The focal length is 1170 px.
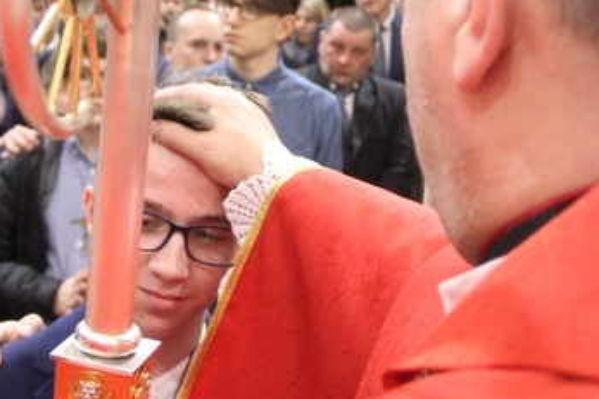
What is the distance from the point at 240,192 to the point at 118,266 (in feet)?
2.36

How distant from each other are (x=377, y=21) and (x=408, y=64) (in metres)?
5.42

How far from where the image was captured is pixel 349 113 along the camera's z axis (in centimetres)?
522

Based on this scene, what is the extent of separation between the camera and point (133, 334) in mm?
1097

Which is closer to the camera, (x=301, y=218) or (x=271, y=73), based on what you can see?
(x=301, y=218)

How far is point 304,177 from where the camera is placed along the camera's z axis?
5.58ft

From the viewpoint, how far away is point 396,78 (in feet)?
20.7

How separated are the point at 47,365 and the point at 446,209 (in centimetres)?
120

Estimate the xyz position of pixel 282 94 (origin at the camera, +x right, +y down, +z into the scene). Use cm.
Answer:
(-6, -37, 404)

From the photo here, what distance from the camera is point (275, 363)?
5.44 feet

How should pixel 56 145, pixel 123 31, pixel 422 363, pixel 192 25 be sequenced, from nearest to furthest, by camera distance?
pixel 422 363 → pixel 123 31 → pixel 56 145 → pixel 192 25

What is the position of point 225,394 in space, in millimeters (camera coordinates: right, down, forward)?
(-106, 277, 1664)

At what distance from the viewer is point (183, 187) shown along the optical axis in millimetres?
1945

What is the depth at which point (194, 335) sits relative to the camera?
213 centimetres

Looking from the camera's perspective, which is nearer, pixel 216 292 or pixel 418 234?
pixel 418 234

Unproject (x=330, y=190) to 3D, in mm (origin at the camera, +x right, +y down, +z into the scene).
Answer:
(44, -13, 1686)

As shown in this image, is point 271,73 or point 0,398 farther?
point 271,73

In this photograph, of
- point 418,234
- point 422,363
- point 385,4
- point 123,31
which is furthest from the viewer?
point 385,4

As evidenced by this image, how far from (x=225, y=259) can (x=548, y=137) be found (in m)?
1.18

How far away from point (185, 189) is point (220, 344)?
1.20 ft

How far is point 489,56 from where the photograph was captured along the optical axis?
915 mm

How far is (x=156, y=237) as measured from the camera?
1.99 m

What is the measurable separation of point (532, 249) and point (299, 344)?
82 cm
